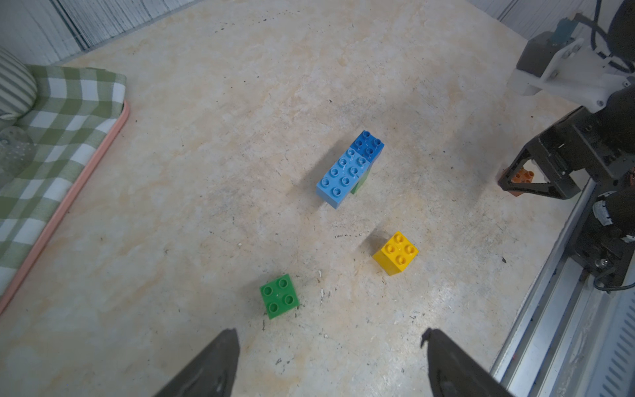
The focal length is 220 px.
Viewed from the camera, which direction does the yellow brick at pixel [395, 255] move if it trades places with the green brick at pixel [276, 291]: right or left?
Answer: left
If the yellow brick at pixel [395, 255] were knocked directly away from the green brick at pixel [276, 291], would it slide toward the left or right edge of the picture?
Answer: right
